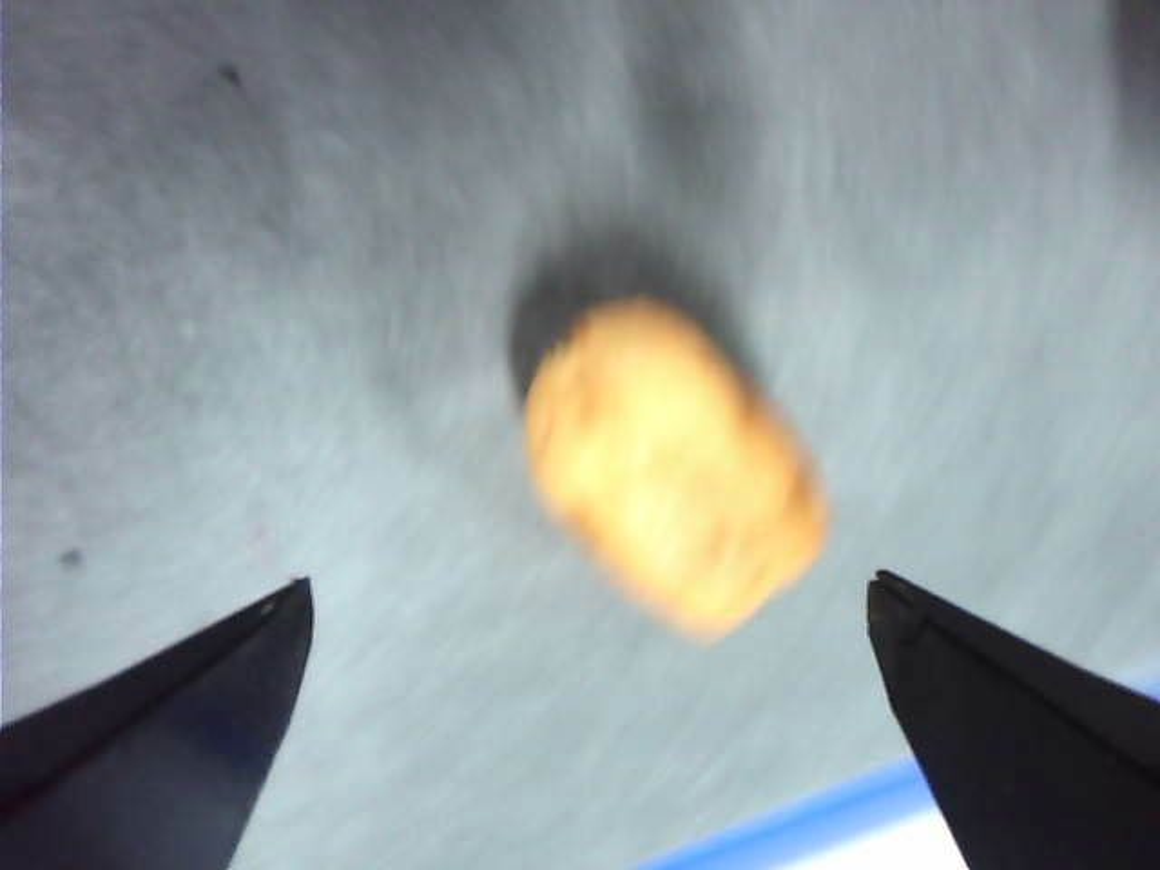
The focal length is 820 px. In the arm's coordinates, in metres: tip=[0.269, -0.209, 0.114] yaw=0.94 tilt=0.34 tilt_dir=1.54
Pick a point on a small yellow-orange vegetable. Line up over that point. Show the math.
Small yellow-orange vegetable: pixel (658, 454)
Going straight down, the gripper lands at: (489, 472)
Gap right in the picture ≈ 0.030 m
Gap up in the picture ≈ 0.013 m
Picture right, in the arm's axes = (cos(yaw), sin(yaw)) = (cos(0.94), sin(0.94)) = (0.590, 0.808)
Picture up, in the arm's axes = (-sin(yaw), cos(yaw)) = (-0.808, 0.590)
Move = gap right * picture right + gap up * picture up = 0.030 * (0.590, 0.808) + 0.013 * (-0.808, 0.590) = (0.007, 0.032) m
Target = tip + move = (0.269, -0.209) + (0.007, 0.032) = (0.276, -0.177) m
Distance to move = sqrt(0.007^2 + 0.032^2) = 0.033 m
Lined up before the move (within 0.02 m)? 0.033 >= 0.02, so no
